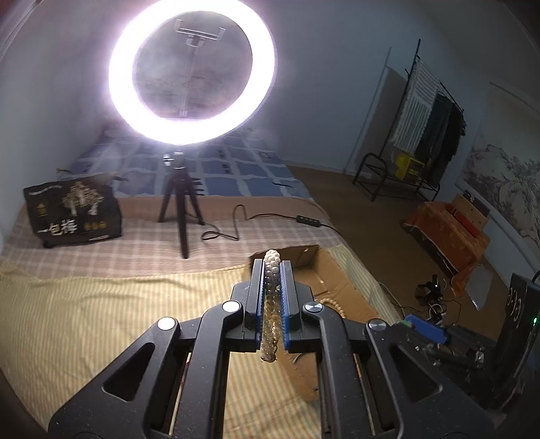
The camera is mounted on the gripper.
Compared with pixel <299, 387>, pixel <126, 164> is farther from the lens by 0.413 metres.
The estimated distance from pixel <414, 223> to pixel <126, 164> is 1.886 metres.
The photo places pixel <218, 200> at a depth of 0.567 metres.
The distance from the camera to pixel <414, 223> minus the distance to pixel <188, 335> comes out to 1.333 metres.
Pixel <388, 125> has a depth from the camera of 1.917 metres.
Pixel <367, 173> lies at roughly 2.208 metres from the camera.
Measured in 3D, the distance from pixel <299, 387> to pixel <367, 173> is 2.382 metres.
